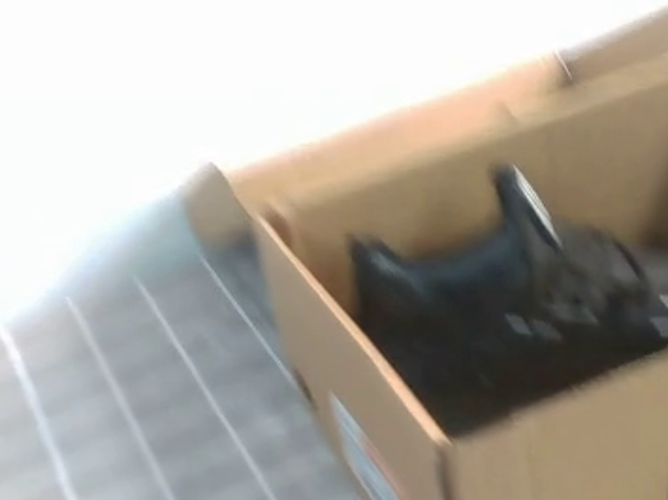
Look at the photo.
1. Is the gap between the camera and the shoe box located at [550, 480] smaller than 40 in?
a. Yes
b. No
a. Yes
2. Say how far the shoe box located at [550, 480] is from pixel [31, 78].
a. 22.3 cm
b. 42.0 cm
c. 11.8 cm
b. 42.0 cm
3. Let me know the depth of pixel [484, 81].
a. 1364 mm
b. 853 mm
b. 853 mm
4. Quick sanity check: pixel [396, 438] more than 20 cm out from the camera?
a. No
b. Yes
b. Yes
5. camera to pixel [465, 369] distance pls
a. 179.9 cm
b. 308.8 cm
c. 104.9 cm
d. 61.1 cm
d. 61.1 cm
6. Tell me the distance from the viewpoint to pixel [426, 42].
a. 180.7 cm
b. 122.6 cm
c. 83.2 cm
c. 83.2 cm
